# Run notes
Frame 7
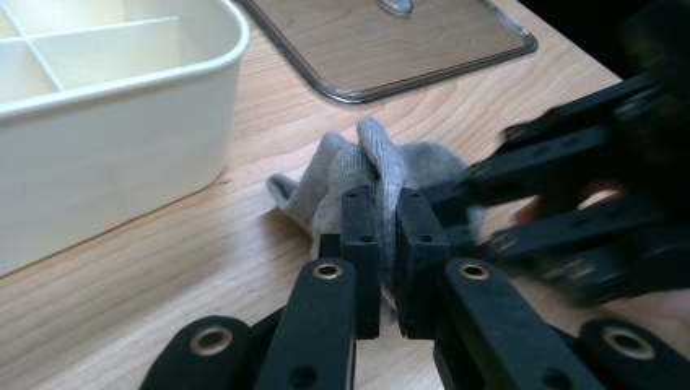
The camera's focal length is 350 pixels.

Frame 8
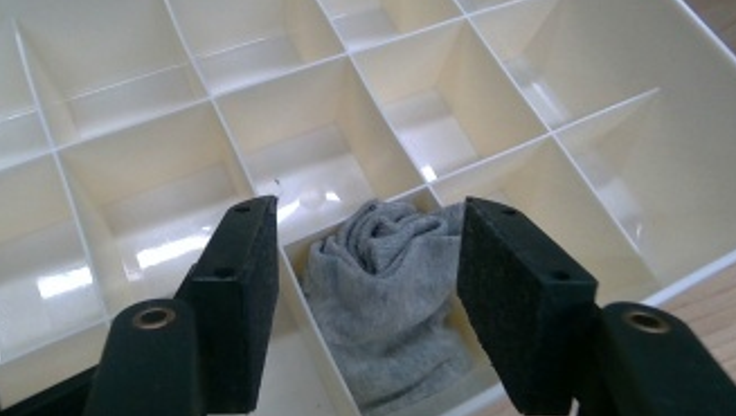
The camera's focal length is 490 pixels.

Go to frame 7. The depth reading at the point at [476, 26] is thirty-seven centimetres.
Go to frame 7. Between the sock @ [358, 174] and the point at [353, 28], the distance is twenty-four centimetres.
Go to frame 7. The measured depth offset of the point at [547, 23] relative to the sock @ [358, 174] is thirty-eight centimetres.
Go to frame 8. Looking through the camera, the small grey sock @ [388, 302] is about fifteen centimetres away.
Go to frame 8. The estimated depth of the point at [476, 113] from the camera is twenty-three centimetres.
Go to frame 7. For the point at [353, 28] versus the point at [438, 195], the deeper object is the point at [353, 28].
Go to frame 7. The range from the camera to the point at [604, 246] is eleven centimetres.
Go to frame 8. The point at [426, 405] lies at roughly sixteen centimetres from the camera.
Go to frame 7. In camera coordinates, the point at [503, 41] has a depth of thirty-seven centimetres.
